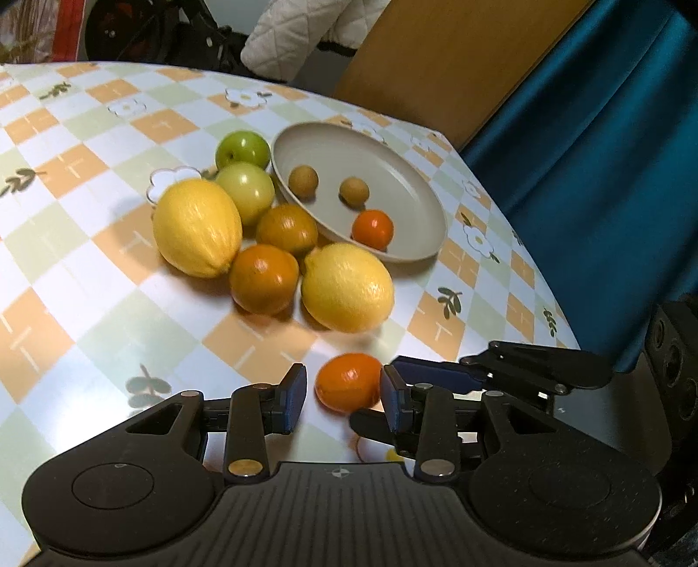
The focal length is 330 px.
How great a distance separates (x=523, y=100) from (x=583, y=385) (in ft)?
2.097

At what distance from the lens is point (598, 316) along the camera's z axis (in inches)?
17.75

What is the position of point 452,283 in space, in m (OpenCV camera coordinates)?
(0.116, -0.013, 0.331)

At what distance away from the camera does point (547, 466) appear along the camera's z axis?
52 mm

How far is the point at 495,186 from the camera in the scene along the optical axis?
0.662m

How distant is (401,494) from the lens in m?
0.051

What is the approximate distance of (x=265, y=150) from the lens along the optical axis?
0.246 m

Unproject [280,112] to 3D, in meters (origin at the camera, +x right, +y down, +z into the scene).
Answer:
(-0.078, -0.233, 0.365)

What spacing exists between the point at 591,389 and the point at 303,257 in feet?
0.667

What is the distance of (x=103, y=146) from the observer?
8.34 inches

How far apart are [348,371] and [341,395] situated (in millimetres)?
14

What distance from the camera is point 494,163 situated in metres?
0.644

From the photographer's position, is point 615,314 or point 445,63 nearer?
point 615,314

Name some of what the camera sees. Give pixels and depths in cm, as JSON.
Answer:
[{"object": "small orange", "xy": [347, 382], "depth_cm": 17.5}, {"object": "blue curtain", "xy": [589, 153], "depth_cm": 45.0}, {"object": "plate", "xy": [393, 183], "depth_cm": 36.5}]

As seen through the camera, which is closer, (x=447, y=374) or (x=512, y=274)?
(x=447, y=374)

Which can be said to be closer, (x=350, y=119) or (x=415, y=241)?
(x=415, y=241)

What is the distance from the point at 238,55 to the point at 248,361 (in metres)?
1.022

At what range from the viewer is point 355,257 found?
20.4 cm
